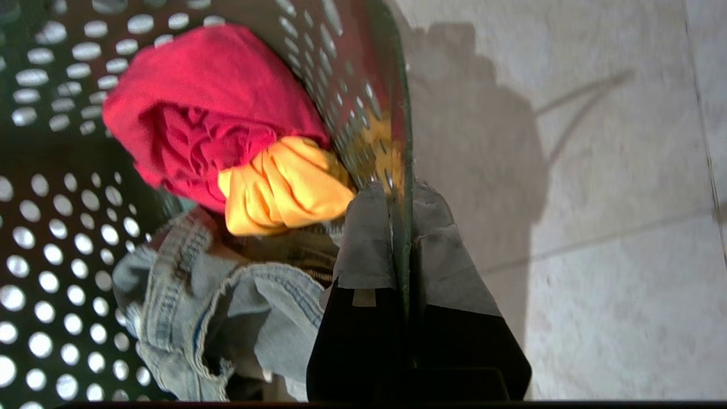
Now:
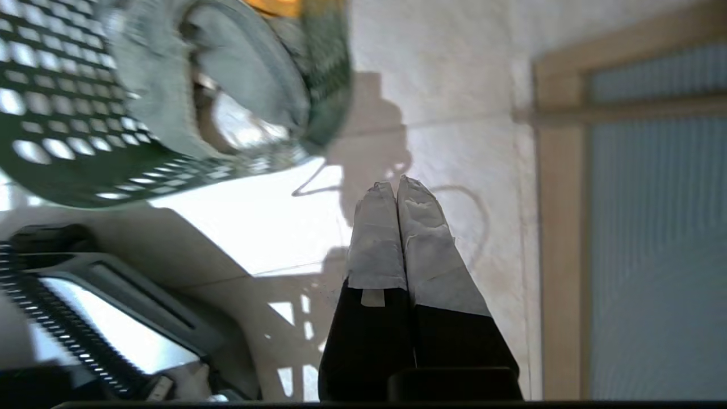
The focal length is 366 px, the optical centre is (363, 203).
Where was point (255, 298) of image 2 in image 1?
out of view
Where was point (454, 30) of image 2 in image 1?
[603, 104]
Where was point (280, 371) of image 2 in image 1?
out of view
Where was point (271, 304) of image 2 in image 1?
out of view
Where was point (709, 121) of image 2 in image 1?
out of view
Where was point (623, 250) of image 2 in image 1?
out of view
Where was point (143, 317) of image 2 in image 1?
out of view
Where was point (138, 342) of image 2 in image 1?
out of view
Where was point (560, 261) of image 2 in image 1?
out of view
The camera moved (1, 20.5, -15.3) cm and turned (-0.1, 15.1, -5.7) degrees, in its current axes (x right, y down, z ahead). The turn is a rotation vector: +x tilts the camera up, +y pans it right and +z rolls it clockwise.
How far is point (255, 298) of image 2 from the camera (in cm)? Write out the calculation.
Same point in image 1: out of view, so can't triangulate
Depth by eye ≈ 62.1 cm
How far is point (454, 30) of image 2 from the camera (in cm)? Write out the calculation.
Same point in image 1: (603, 104)
Lens distortion: small
With the camera's turn undone = (603, 104) rotated by (0.1, -15.1, 5.7) degrees = (490, 132)
Shift in y = 132 - 30 = 102 px
Pixels from centre = 132 - 203 = -71 px
Depth = (focal length × move down - pixels from centre × move ahead) / shift = (366 × 20.5 - (-71) × (-15.3)) / 102 = (7503 - 1086.3) / 102 = 6416.7 / 102 = 62.9 cm
